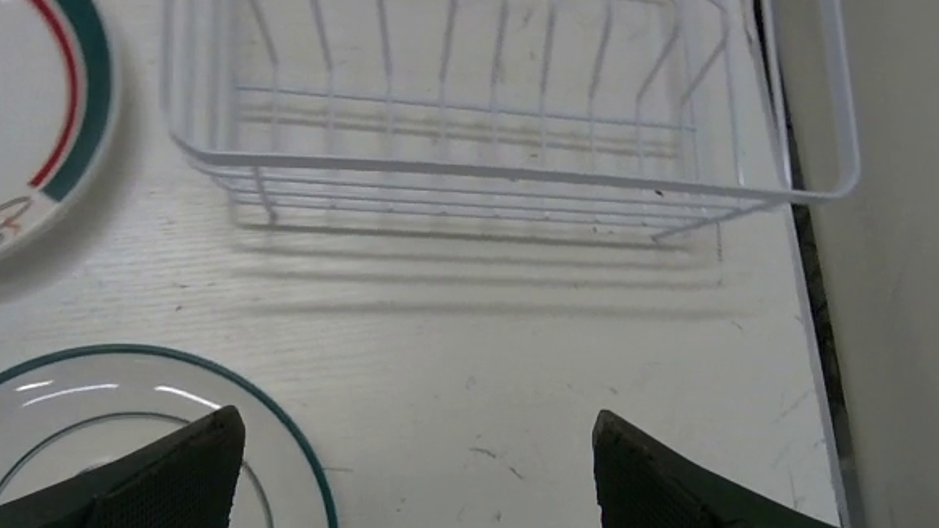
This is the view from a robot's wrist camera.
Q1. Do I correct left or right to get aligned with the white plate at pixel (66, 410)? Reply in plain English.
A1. Left, I think.

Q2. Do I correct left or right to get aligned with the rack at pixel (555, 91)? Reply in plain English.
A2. Right, I think.

